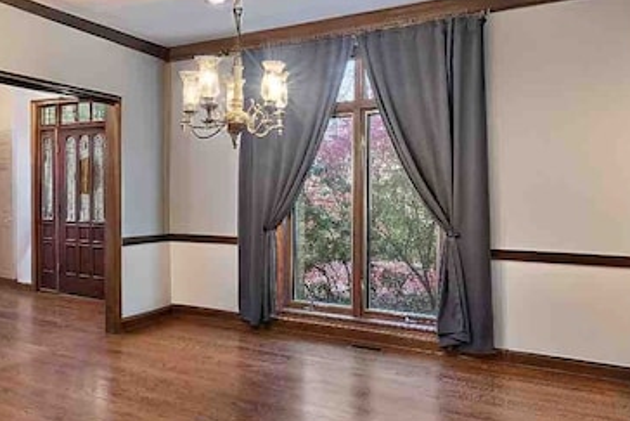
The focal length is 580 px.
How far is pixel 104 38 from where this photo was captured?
5315 mm

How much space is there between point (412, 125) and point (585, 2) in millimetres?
1498

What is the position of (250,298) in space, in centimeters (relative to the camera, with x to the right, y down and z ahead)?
(-65, 86, 564)

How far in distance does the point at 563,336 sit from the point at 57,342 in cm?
422

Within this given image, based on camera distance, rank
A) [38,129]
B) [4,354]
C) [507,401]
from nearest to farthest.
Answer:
[507,401], [4,354], [38,129]

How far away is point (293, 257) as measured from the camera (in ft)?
18.8

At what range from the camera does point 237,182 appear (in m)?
5.85

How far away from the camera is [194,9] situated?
16.1 feet

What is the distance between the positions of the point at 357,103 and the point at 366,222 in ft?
3.57

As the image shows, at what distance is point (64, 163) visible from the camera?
7.38 meters

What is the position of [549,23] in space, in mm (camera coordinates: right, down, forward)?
(1750, -1412, 4551)

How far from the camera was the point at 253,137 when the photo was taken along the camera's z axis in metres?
5.65

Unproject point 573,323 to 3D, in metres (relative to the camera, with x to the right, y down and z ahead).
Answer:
(1.90, 0.83, 4.53)

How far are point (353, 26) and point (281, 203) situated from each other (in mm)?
1735

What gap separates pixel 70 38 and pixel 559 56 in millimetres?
4009

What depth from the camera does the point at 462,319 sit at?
4.76m

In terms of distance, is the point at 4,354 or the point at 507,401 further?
the point at 4,354

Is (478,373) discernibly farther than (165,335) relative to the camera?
No

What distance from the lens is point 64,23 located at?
4.84 meters

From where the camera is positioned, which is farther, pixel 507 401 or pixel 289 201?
pixel 289 201

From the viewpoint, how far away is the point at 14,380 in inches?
157

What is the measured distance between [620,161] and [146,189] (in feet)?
13.9

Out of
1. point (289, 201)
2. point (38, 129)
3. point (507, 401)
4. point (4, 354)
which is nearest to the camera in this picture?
point (507, 401)
